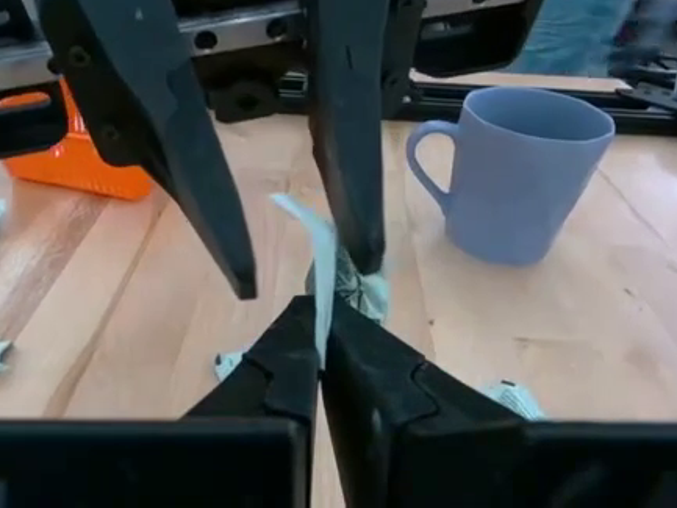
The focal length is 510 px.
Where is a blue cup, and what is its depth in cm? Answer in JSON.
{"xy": [507, 224], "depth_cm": 32.3}
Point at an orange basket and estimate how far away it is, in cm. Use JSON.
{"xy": [69, 166], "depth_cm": 39.2}
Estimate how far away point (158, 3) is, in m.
0.115
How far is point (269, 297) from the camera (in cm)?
31.5
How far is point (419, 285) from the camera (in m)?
0.327
